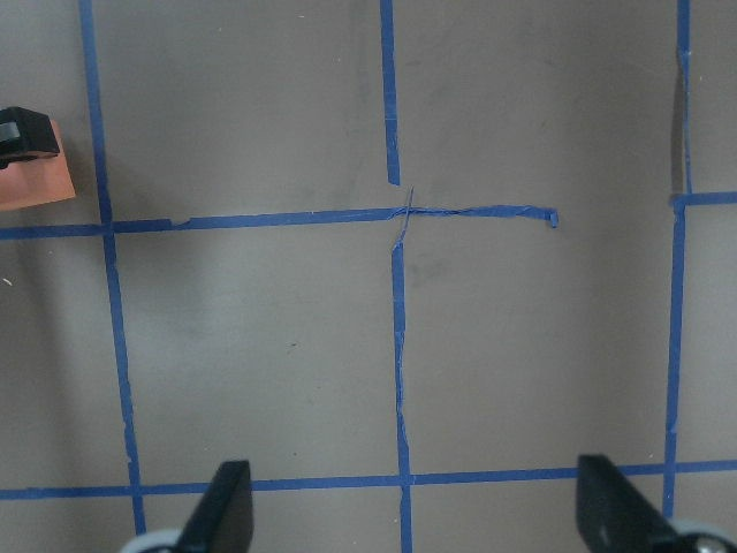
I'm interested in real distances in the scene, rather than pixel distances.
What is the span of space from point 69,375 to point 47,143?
0.688 ft

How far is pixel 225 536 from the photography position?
0.12 meters

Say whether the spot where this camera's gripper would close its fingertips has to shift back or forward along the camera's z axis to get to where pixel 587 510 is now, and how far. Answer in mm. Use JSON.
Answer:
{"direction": "back", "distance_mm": 22}

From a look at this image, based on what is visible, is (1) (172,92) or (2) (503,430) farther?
(2) (503,430)

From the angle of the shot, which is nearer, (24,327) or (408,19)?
(408,19)

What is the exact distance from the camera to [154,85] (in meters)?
0.44

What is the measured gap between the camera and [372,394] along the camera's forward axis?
47.0cm

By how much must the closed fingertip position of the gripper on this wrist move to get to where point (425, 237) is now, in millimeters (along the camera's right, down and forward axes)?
(35, -92, 291)

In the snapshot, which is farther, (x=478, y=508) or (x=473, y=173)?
(x=478, y=508)

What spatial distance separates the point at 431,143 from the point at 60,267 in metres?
0.33

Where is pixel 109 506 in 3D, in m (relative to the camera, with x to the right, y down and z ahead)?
(-0.237, 0.208, 0.486)

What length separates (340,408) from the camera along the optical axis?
0.47 m

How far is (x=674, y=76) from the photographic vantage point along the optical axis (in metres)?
0.43

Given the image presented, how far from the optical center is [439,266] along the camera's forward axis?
1.492ft

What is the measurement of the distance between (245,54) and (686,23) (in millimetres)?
355

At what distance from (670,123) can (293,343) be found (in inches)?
14.33

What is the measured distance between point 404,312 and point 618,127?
0.23 metres

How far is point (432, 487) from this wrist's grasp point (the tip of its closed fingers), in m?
0.35

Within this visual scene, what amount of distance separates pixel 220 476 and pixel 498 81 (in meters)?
0.39

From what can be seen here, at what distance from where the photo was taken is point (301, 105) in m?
0.44

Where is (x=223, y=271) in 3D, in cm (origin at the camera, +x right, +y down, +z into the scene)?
(-12.5, -0.6, 45.6)

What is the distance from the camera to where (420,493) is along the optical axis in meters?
0.48

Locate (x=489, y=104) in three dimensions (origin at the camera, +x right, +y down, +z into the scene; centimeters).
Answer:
(9.8, -14.2, 43.6)

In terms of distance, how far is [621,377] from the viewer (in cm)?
46.6

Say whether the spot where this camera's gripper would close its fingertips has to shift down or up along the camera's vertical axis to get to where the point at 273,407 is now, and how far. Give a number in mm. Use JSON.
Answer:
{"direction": "down", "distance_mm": 56}
